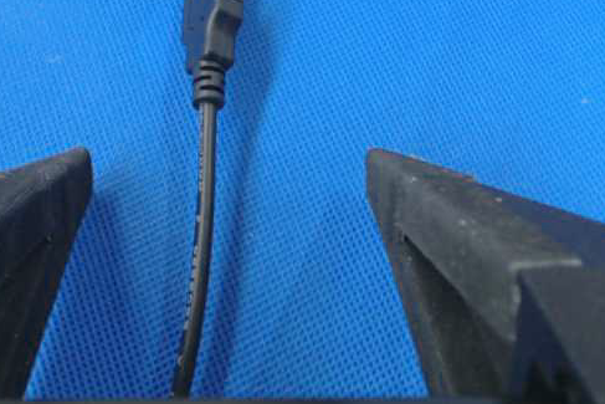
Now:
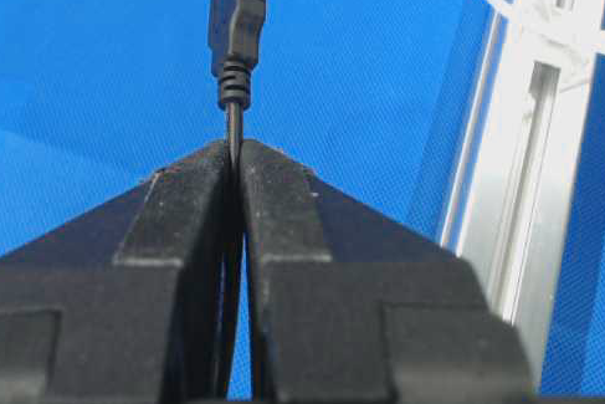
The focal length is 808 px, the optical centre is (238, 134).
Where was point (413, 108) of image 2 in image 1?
out of view
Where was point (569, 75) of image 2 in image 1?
out of view
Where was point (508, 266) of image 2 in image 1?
out of view
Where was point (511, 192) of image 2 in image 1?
out of view
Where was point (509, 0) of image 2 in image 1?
out of view
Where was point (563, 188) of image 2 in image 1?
out of view
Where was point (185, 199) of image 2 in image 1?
on the gripper
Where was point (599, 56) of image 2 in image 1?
out of view
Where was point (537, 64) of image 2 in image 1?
out of view
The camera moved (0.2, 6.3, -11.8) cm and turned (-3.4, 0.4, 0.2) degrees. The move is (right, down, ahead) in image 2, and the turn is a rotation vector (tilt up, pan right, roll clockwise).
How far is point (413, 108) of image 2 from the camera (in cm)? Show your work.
Same point in image 1: out of view, so can't triangulate
Depth by eye ≈ 27.1 cm
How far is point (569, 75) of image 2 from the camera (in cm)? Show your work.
Same point in image 1: out of view, so can't triangulate
Depth by eye ≈ 24.5 cm
